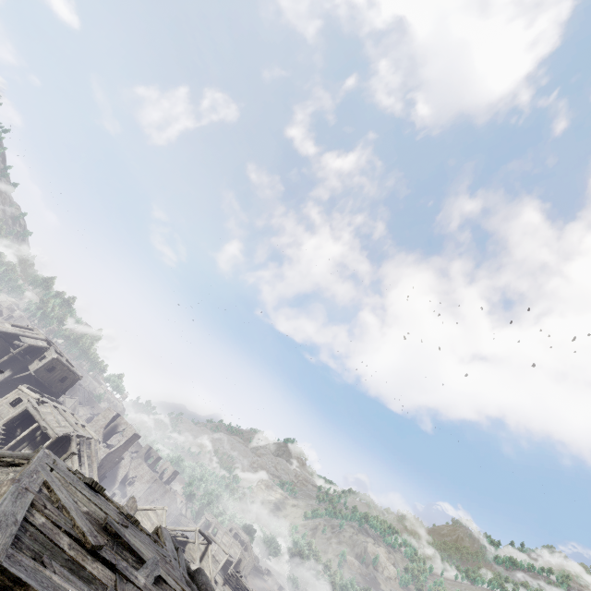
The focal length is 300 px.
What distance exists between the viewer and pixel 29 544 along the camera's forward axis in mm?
4469

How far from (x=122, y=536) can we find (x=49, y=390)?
4392 centimetres

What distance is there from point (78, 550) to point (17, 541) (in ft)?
4.13

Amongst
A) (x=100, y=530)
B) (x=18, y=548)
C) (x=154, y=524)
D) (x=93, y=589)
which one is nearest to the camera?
(x=18, y=548)

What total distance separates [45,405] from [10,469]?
32.9 meters

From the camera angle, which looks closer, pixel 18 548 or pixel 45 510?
pixel 18 548

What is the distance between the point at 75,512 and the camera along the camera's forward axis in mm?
5789

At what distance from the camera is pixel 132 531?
745 centimetres

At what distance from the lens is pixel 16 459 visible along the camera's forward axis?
6961mm

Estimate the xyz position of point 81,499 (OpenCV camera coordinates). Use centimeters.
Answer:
(-489, 466, 677)

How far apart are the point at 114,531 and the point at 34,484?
6.78 ft

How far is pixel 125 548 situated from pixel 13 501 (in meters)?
3.05

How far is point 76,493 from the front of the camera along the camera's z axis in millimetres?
6773

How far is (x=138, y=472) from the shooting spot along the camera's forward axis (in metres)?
77.5

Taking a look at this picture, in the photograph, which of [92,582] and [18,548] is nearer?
[18,548]

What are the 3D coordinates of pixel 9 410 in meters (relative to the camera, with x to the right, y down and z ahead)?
(-28.11, 11.31, 29.06)

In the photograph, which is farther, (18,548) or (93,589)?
(93,589)

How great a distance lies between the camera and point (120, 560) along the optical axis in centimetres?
580

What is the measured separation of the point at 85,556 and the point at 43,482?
1856 millimetres

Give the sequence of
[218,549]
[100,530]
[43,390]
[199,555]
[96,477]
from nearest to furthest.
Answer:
[100,530] → [96,477] → [199,555] → [43,390] → [218,549]

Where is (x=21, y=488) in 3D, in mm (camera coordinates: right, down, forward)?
(-4785, 3365, 5164)

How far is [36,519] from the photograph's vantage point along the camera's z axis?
4984mm

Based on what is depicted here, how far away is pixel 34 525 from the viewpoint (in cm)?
484
